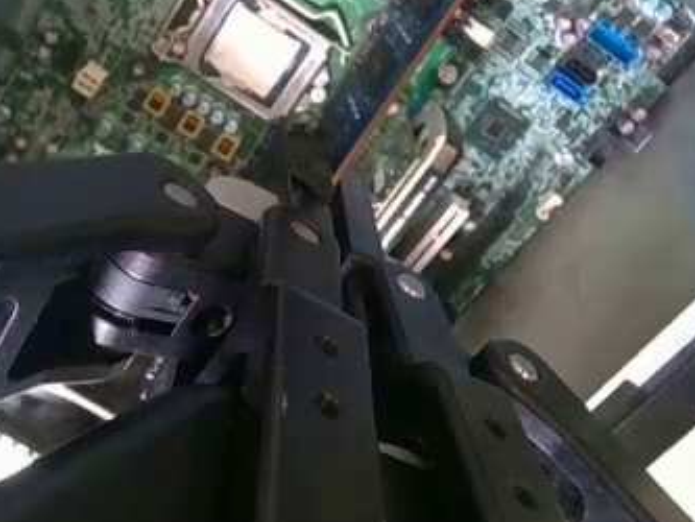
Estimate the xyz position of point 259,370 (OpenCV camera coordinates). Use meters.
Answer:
(-0.009, 0.011, 0.086)

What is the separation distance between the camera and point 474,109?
368 mm

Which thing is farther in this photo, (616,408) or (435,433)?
(616,408)

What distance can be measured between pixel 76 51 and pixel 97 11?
0.069 feet

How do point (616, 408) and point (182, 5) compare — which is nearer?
point (616, 408)

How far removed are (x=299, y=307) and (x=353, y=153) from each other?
0.057 metres

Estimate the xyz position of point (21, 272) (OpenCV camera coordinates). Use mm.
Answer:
(-35, 1, 87)

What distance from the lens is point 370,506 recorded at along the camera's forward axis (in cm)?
7.4

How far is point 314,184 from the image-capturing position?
0.144 meters

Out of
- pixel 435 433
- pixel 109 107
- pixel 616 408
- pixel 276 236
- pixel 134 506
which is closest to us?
pixel 134 506

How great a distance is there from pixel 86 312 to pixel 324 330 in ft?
0.103

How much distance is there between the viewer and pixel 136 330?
106mm

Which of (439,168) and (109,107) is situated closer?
(439,168)

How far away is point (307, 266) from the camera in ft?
0.388

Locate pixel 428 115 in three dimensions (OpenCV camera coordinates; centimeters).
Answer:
(3.2, -5.8, 33.2)

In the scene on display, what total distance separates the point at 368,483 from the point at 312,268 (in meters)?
0.047

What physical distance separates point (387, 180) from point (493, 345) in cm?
21.0

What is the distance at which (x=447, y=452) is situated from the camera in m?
0.088

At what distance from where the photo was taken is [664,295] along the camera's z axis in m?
0.295

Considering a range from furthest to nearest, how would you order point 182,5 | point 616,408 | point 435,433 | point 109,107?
point 109,107 → point 182,5 → point 616,408 → point 435,433

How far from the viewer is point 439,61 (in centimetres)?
35.7

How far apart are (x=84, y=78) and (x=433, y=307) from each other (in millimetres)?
283

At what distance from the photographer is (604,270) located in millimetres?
335
